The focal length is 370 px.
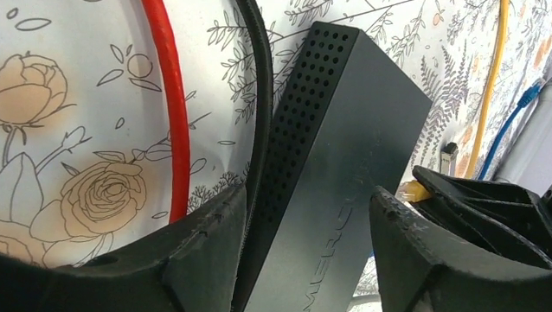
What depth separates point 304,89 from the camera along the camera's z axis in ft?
0.512

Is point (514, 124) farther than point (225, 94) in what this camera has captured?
Yes

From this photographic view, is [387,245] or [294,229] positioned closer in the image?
[387,245]

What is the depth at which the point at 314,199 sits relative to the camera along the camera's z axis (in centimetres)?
16.3

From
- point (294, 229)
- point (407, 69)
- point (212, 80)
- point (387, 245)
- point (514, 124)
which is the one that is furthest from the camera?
point (514, 124)

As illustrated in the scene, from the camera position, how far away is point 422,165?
12.11 inches

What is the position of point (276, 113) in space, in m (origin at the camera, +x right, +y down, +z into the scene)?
(0.001, -0.019, 0.163)

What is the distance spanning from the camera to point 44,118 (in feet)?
0.346

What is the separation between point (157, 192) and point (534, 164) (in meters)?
0.718

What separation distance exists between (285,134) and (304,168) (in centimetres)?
1.8

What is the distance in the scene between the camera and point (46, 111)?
4.14 inches

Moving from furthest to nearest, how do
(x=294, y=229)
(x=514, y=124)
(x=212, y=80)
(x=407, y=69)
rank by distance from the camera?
(x=514, y=124)
(x=407, y=69)
(x=294, y=229)
(x=212, y=80)

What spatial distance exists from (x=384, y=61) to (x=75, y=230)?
0.447ft

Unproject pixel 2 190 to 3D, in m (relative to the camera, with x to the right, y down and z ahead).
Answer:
(-0.072, 0.009, 0.105)

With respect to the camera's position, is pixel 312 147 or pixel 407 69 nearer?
pixel 312 147

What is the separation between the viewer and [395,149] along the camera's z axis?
201 mm

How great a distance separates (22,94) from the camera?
0.100 metres

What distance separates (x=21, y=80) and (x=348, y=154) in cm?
12.2

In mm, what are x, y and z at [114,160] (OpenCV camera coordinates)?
(-51, 1, 123)

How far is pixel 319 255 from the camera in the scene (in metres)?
0.182

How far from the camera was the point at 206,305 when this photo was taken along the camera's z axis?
0.324ft

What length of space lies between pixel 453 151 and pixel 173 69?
10.98 inches

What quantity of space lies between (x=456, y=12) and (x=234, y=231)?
23.4cm
